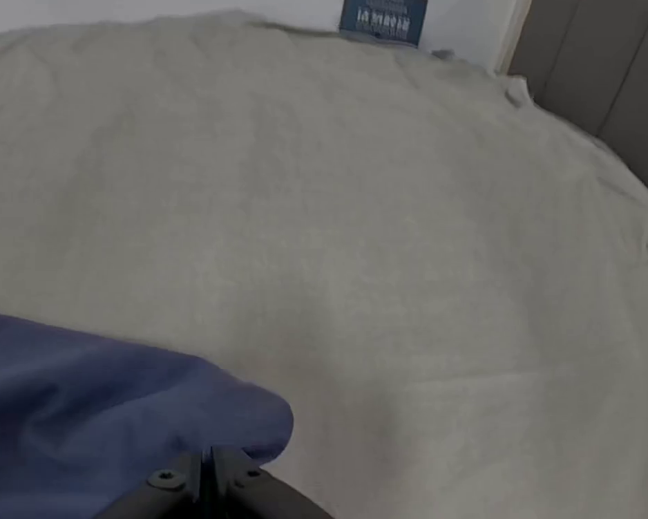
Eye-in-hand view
### Work out how far the point at (0, 445) is from the point at (164, 98). (in cm)
33 centimetres.

### Work out how far the point at (9, 413) is from the point at (249, 354). (in cm)
12 centimetres.

### Work out how far the point at (76, 469) is from the point at (4, 389). (in cm)
5 centimetres.

### Is it the point at (0, 445) or the point at (164, 98) that's closer to the camera?
The point at (0, 445).

### distance camera the point at (532, 343)
(in cm)
23 centimetres.

### How far is the point at (4, 389) from me, looking through this camera in cm?
12 centimetres.

